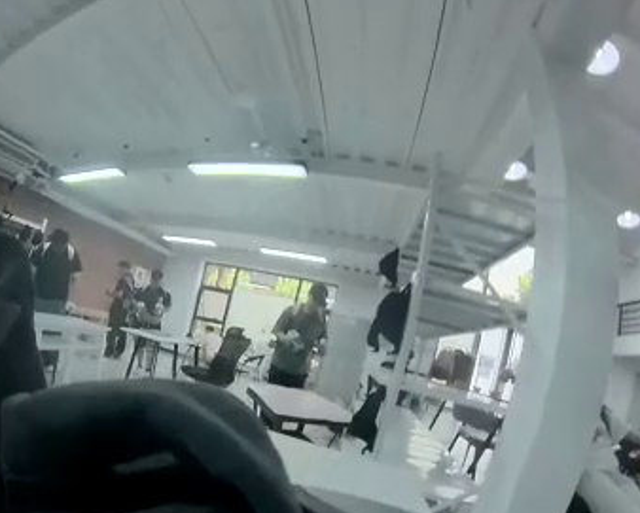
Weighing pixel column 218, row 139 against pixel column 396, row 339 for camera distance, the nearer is pixel column 396, row 339.
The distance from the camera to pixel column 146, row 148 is 308cm.
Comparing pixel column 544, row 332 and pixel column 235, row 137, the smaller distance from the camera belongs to pixel column 544, row 332.
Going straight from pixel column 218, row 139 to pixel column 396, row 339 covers 272cm.
